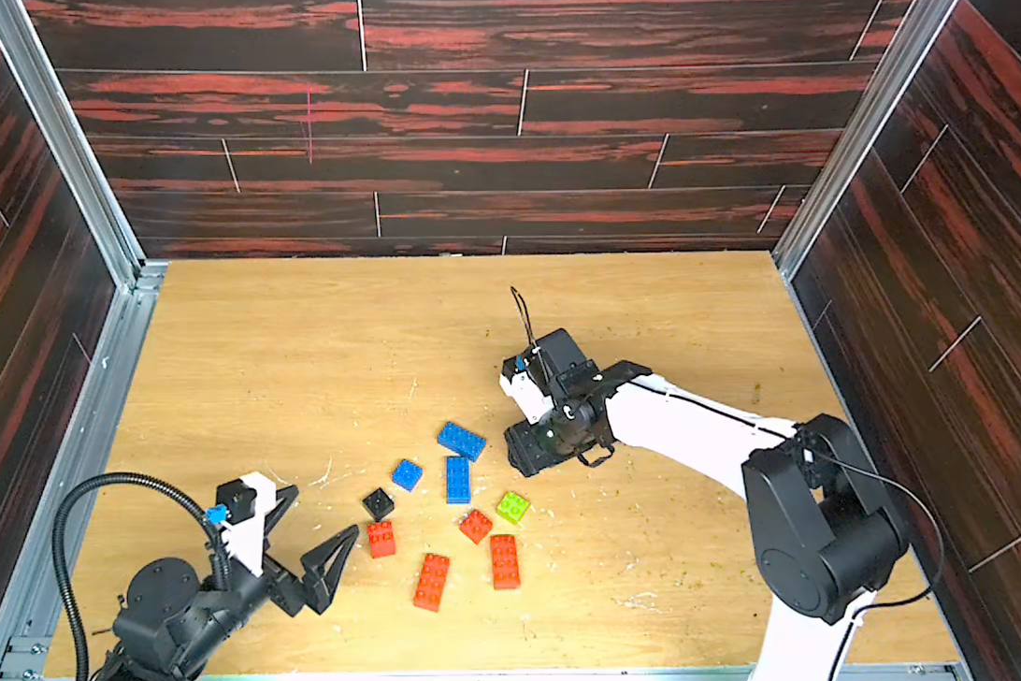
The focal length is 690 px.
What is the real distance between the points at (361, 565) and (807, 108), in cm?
91.1
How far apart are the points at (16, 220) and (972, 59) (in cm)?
124.2
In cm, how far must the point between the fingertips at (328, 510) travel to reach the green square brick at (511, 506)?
29.1
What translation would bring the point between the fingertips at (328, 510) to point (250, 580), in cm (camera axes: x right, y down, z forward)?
-6.3, 4.5, -8.5
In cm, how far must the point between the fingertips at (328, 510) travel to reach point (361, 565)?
19.1
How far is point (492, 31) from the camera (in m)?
0.906
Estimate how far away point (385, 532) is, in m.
0.883
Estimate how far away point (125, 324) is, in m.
1.190
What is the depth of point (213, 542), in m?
0.631
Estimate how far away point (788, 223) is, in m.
1.202
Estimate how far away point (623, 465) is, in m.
0.981
